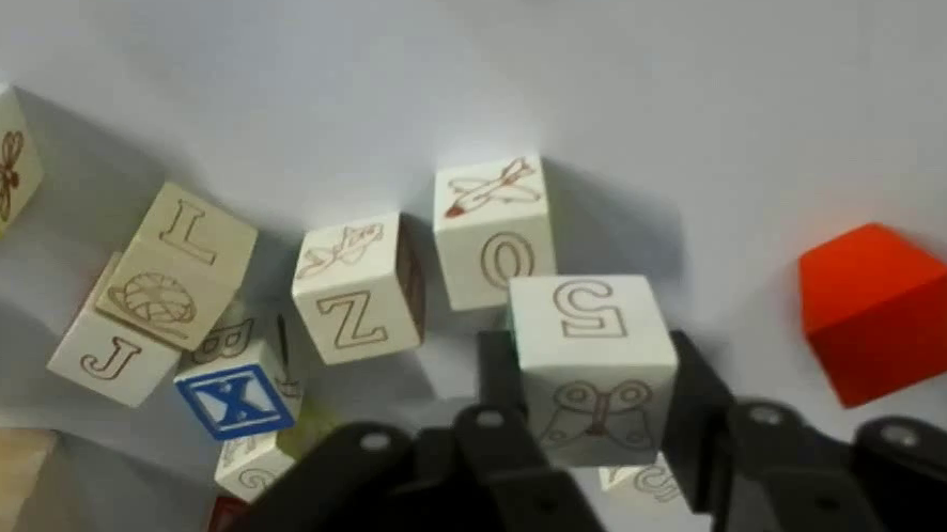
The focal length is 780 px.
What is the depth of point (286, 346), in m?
0.259
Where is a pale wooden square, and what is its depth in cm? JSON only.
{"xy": [593, 321], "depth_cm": 16.1}
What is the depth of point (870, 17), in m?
0.202
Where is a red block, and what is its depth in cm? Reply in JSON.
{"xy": [890, 316], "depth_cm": 21.6}
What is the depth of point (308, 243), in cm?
23.6
